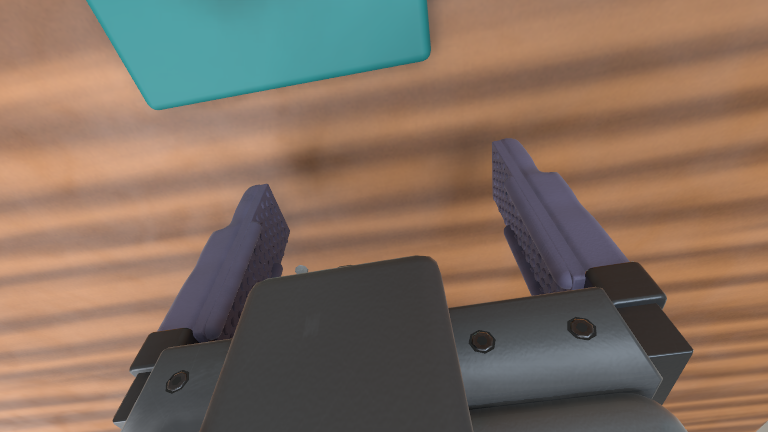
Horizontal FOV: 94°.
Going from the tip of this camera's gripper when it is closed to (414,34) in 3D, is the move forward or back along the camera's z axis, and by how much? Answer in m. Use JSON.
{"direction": "back", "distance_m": 0.024}

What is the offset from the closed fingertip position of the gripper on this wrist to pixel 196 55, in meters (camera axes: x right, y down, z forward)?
(-0.071, -0.050, -0.021)

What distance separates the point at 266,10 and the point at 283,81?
0.99 inches

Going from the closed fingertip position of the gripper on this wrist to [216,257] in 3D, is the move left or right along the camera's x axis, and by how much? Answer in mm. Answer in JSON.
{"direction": "left", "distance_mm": 55}

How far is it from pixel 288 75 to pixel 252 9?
0.025 m

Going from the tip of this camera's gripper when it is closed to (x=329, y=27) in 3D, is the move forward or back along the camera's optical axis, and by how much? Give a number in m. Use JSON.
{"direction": "back", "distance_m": 0.026}

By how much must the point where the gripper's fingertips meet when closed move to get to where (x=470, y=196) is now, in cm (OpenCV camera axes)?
(4.7, 0.1, 3.2)

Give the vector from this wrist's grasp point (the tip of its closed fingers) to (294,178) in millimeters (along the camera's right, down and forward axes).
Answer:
(-45, -7, 23)

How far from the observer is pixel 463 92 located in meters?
0.156

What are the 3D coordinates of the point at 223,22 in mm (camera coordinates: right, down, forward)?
(-58, -70, 130)

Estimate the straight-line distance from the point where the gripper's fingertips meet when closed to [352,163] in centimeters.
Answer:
2.8

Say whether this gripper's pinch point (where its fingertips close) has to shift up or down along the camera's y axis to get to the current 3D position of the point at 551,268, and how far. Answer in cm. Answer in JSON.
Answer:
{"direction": "down", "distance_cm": 2.5}

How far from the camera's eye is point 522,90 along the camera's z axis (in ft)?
0.513

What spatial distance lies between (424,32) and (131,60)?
113 mm

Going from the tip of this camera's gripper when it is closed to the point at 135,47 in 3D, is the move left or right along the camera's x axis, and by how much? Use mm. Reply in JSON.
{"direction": "left", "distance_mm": 93}

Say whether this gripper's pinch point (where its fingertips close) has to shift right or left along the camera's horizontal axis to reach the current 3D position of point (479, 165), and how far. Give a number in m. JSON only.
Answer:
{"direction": "right", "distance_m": 0.048}

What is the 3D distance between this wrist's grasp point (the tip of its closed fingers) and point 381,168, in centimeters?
2.4

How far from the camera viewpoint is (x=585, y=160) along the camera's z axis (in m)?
0.179

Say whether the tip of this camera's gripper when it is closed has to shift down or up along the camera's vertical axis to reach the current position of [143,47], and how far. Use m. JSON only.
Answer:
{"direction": "up", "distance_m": 0.052}

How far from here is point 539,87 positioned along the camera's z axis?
0.511 ft
